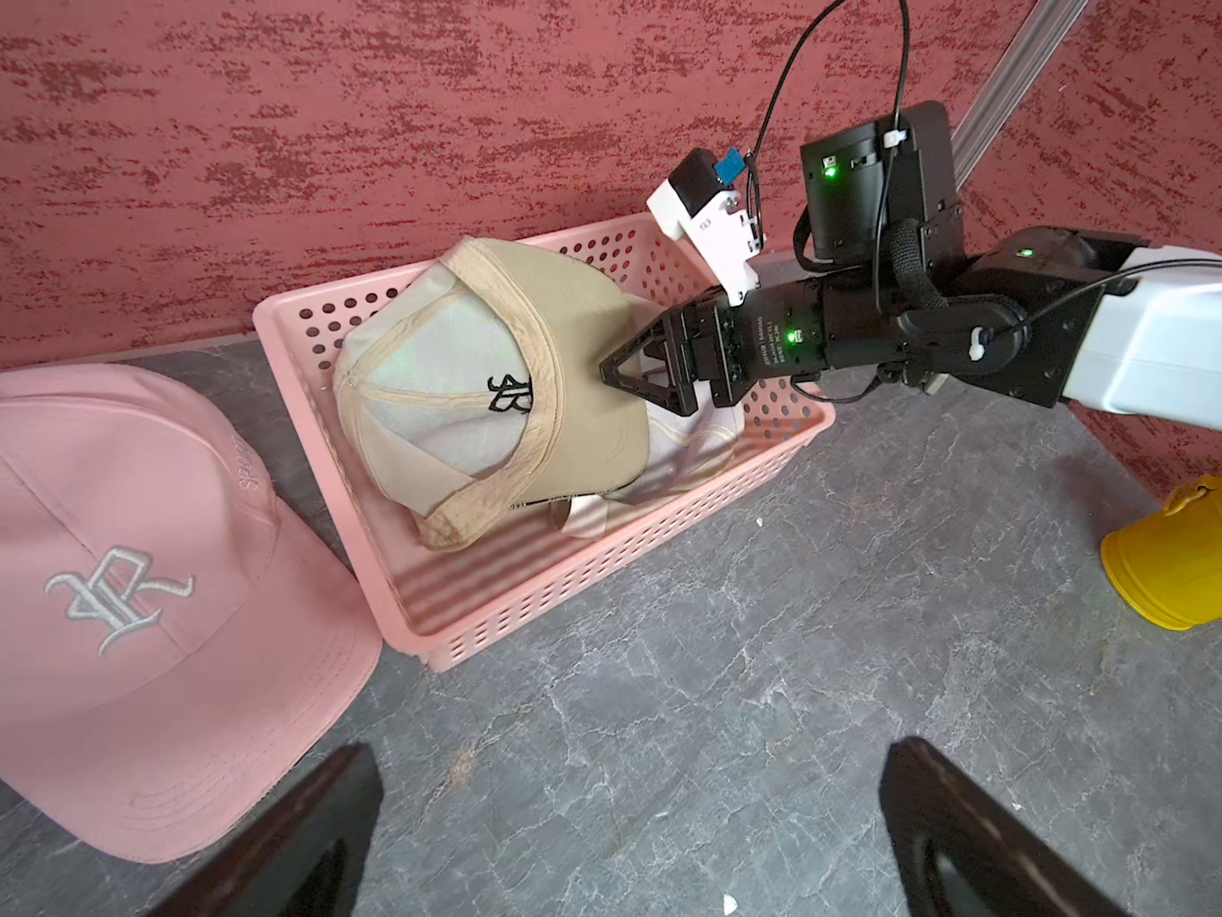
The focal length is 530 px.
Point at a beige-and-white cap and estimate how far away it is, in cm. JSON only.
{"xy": [482, 416], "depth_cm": 41.0}
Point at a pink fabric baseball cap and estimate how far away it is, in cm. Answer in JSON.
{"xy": [131, 632], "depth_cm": 25.2}
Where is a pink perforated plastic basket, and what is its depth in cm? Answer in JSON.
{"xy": [659, 269], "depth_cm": 50.9}
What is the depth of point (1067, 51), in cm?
57.7
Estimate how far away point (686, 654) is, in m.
0.370
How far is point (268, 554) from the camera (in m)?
0.320
